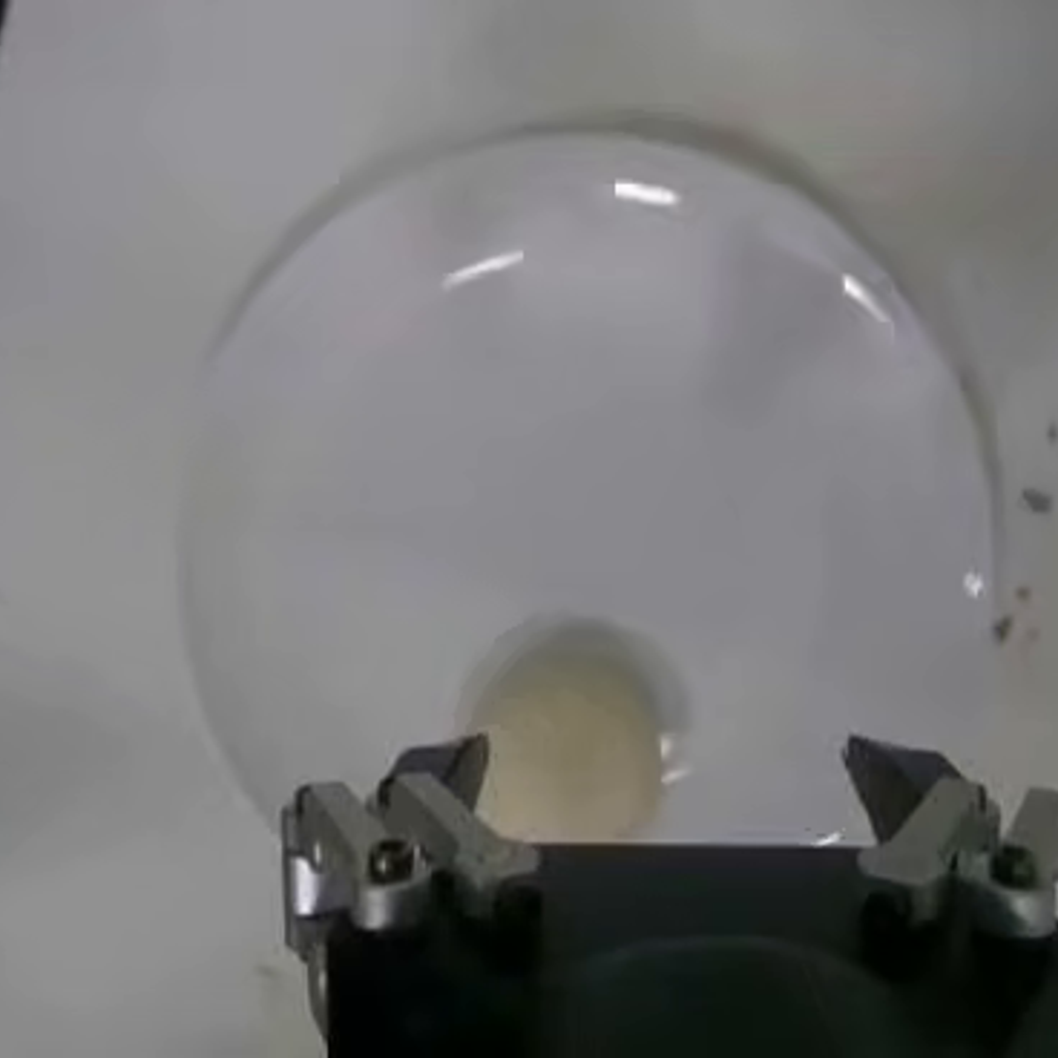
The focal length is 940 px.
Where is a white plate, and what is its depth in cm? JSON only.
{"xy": [587, 395], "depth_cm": 37.7}
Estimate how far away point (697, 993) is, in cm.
12.7
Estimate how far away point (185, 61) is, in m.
0.36
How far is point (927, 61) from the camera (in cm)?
39.0
